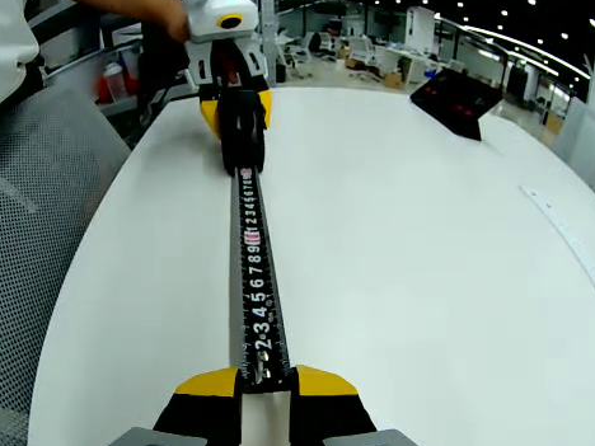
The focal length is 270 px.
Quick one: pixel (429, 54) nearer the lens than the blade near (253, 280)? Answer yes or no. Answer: no
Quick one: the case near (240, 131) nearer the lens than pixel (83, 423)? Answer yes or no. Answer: no
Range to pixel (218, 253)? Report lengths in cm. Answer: Roughly 19 cm from the viewpoint.
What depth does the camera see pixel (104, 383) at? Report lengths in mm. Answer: Approximately 109 mm.
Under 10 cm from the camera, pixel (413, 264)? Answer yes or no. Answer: no
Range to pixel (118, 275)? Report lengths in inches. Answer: Depth: 7 in.
